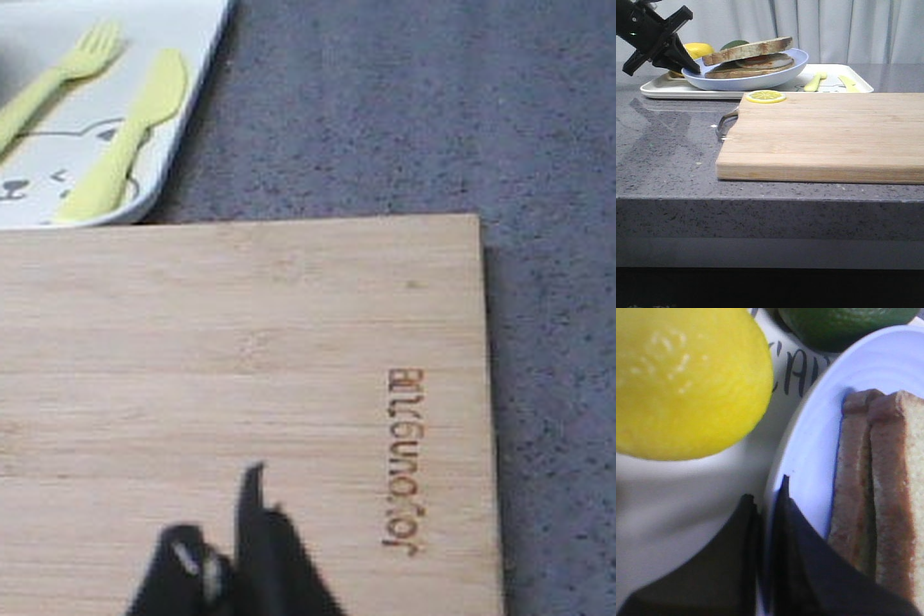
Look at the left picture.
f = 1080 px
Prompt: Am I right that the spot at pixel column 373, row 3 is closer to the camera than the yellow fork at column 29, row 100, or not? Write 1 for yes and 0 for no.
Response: 0

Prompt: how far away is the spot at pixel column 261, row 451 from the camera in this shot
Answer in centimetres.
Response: Roughly 30.1 centimetres.

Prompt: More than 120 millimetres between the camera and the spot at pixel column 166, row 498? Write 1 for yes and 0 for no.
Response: 1

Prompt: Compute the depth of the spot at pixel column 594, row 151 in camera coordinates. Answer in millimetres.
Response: It's about 444 millimetres away.

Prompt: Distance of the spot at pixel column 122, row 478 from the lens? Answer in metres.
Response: I'd estimate 0.296 metres.

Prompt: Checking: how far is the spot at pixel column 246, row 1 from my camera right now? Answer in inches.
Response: The camera is 23.8 inches from the spot at pixel column 246, row 1.

